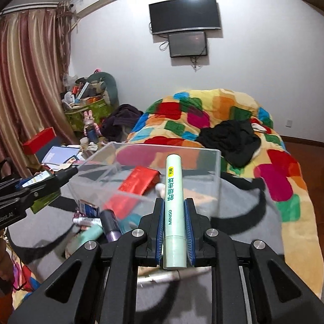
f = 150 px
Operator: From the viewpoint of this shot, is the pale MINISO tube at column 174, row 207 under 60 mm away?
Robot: Nope.
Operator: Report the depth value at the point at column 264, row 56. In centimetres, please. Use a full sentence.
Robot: The distance between the lens and the point at column 264, row 56 is 106.7 cm.
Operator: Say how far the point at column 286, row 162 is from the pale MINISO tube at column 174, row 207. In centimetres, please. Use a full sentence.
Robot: The distance of the point at column 286, row 162 from the pale MINISO tube at column 174, row 207 is about 61.5 cm.
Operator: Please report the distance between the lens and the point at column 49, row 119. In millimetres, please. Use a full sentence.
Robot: From the lens, the point at column 49, row 119 is about 1472 mm away.
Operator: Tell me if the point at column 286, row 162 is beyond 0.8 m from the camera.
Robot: Nope.
